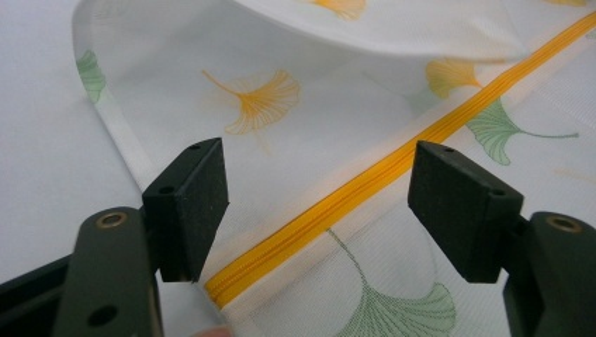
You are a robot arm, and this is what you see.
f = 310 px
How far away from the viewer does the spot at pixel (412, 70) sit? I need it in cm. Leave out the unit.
19.4
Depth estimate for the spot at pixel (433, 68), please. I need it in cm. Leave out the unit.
19.6
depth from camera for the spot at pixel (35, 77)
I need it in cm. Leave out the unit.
17.5
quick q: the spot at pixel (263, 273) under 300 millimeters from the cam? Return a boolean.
True
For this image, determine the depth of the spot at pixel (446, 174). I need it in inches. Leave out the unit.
3.5
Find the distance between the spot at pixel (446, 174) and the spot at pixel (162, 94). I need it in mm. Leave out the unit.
153
